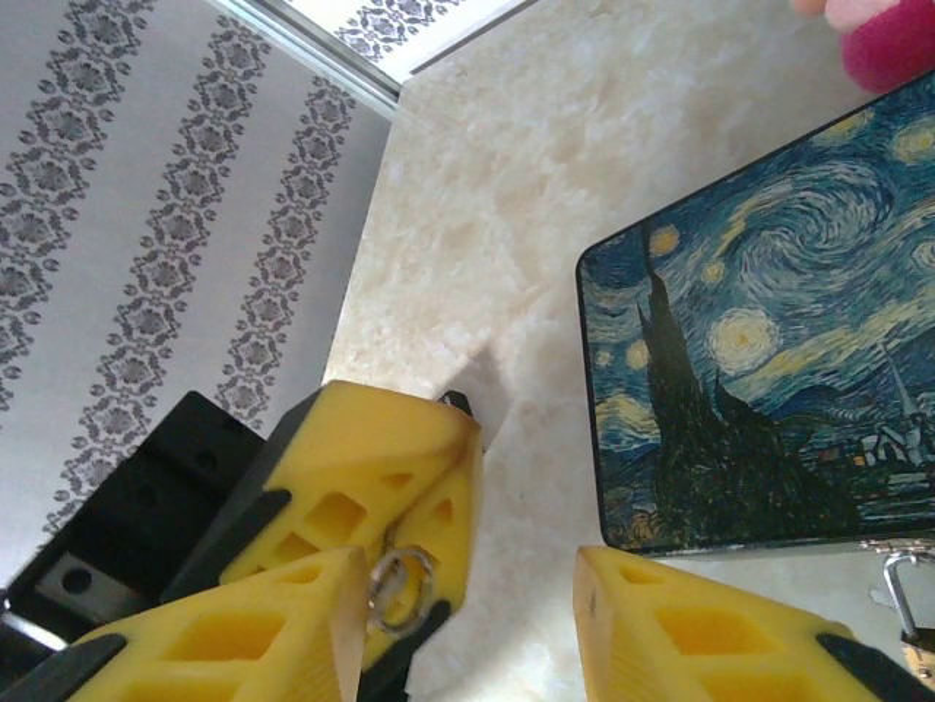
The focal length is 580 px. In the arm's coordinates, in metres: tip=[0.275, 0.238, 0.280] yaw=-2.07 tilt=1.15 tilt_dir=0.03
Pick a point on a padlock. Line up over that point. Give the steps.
Padlock: at (913, 632)
Where the gripper would land: (905, 609)
Gap right in the image ~ 0.002 m
Gap up in the image ~ -0.008 m
Image right, in the arm's axes = (cos(yaw), sin(yaw)) = (cos(-2.07), sin(-2.07)) = (-0.479, -0.878)
Image up, in the arm's axes = (-sin(yaw), cos(yaw)) = (0.878, -0.479)
Move = gap right * image right + gap up * image up = 0.002 * (-0.479, -0.878) + (-0.008) * (0.878, -0.479) = (-0.008, 0.002) m
Goal = tip + move = (0.275, 0.238) + (-0.008, 0.002) = (0.267, 0.240) m
Distance to move = sqrt((-0.008)**2 + 0.002**2) = 0.008 m
Already lined up (within 0.02 m)? 0.008 < 0.02, so yes
